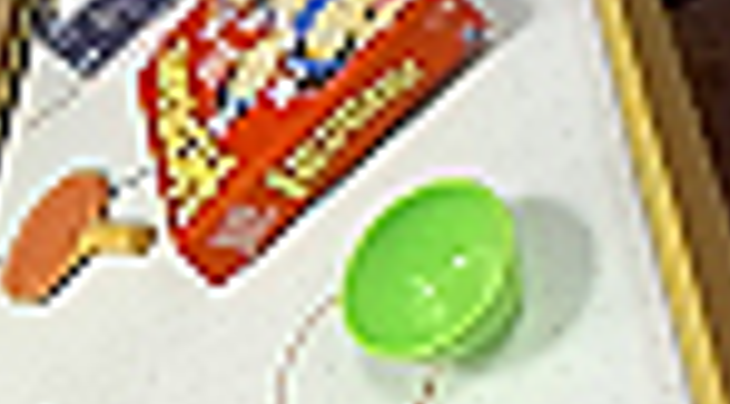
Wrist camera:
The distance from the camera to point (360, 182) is 25.1in.
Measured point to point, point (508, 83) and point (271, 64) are 7.3in apart.
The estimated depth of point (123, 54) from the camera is 41.0in.
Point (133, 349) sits 28.0in from the camera.
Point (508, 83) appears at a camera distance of 23.4in.
